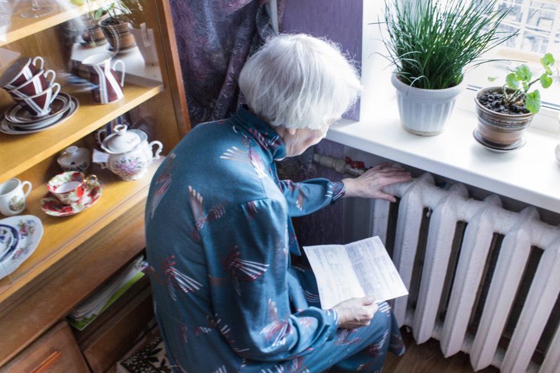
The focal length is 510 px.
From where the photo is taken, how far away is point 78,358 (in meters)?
1.36

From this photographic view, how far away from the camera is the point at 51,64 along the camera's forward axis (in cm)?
132

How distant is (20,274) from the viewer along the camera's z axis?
1241 mm

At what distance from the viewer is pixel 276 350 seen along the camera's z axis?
3.72 feet

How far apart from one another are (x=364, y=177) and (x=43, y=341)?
0.92 meters

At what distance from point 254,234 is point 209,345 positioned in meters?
0.31

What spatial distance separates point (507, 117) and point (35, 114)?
1139mm

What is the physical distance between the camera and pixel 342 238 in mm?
1808

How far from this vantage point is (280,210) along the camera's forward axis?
1.06m

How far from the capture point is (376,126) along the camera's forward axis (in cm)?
147

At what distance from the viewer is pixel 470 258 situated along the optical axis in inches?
52.8

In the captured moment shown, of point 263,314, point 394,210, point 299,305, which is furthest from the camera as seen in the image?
point 394,210

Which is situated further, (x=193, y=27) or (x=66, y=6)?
(x=193, y=27)

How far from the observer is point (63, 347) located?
1301 mm

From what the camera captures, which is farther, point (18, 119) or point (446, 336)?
point (446, 336)

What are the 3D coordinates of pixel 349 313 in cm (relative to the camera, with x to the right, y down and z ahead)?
(17, 31, 125)

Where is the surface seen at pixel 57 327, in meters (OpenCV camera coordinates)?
(-0.55, 0.35, 1.27)

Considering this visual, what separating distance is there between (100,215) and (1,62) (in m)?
0.45

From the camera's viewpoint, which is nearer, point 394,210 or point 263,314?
point 263,314

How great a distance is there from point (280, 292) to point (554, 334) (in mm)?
751

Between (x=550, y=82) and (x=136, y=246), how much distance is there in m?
1.12

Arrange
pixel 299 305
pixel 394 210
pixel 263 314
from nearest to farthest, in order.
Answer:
pixel 263 314, pixel 299 305, pixel 394 210

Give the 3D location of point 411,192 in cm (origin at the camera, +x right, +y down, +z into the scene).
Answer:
(35, 2, 136)
